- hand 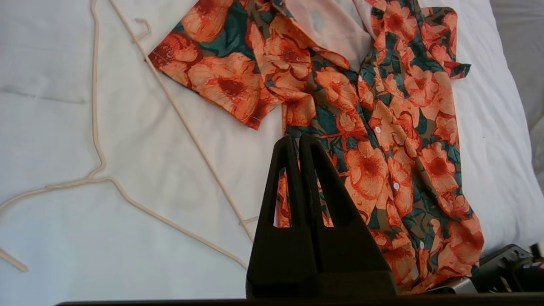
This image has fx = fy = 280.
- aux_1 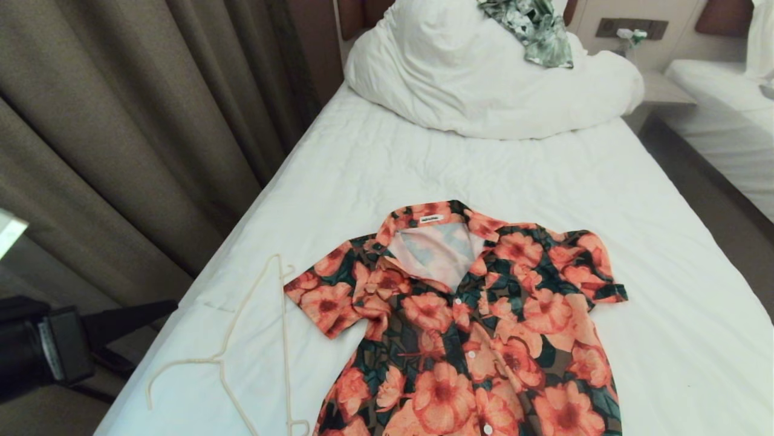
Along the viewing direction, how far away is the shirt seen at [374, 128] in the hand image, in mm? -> That's 492mm.
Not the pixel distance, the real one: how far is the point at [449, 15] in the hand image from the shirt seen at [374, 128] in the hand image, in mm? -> 352mm or so.
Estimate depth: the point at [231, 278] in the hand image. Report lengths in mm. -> The camera is 345mm from the point at [231, 278] in the hand image.
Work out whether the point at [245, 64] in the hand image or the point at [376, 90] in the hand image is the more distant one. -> My answer is the point at [376, 90] in the hand image.
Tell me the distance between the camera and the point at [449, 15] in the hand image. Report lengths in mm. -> Depth: 604mm.
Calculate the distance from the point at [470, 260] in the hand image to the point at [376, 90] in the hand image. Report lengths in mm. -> Around 362mm, point to point.
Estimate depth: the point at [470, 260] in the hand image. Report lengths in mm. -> Maybe 507mm.
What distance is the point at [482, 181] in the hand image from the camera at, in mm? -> About 599mm from the camera.
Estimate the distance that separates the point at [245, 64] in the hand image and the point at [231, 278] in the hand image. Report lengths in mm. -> I'd say 299mm.
